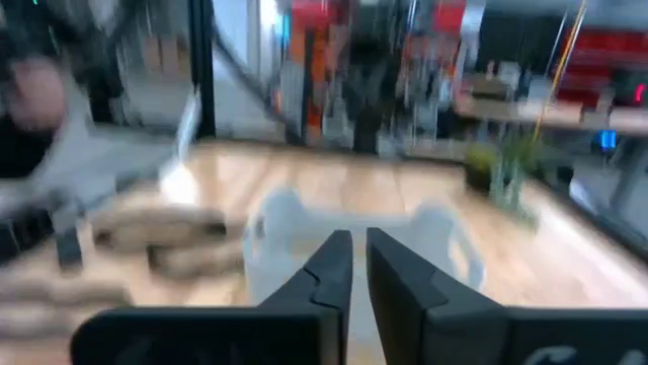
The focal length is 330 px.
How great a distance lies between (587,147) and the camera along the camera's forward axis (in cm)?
332.9

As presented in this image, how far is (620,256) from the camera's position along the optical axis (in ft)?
1.419

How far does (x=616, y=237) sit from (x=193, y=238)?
58.0 centimetres

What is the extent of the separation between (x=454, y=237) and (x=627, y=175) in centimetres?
283.8

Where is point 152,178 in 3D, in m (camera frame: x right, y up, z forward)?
(-0.279, 0.008, 0.526)

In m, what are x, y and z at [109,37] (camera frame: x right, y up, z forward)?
(-0.458, 0.311, 0.689)

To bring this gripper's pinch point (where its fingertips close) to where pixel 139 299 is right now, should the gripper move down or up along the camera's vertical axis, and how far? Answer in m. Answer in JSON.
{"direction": "down", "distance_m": 0.086}

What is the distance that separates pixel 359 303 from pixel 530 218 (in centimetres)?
37.7

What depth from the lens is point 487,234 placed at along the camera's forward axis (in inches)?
17.98

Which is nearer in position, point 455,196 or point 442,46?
point 455,196

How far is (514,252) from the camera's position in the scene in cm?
41.9

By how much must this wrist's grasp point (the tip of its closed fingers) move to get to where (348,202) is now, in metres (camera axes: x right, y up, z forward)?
(0.026, -0.010, 0.403)

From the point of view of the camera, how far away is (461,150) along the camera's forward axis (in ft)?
2.479

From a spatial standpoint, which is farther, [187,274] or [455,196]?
[455,196]

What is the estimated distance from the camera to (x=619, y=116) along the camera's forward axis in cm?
214.6

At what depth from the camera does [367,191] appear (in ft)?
1.820

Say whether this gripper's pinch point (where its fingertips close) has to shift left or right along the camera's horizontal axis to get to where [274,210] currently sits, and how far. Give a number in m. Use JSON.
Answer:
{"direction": "left", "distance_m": 0.064}

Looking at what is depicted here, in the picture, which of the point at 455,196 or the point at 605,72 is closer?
the point at 455,196

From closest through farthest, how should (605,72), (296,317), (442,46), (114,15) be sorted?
(296,317) < (114,15) < (442,46) < (605,72)

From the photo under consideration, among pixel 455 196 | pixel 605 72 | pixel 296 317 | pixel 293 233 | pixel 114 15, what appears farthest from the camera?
pixel 605 72

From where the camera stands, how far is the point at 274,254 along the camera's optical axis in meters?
0.356

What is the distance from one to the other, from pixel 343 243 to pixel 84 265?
350 millimetres

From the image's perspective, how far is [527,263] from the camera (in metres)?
0.400

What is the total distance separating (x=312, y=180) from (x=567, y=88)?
3.644 m

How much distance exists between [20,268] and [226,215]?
0.209 m

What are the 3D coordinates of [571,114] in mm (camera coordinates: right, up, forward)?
(1580, 448, 2085)

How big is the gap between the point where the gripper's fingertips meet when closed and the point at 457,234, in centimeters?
23.5
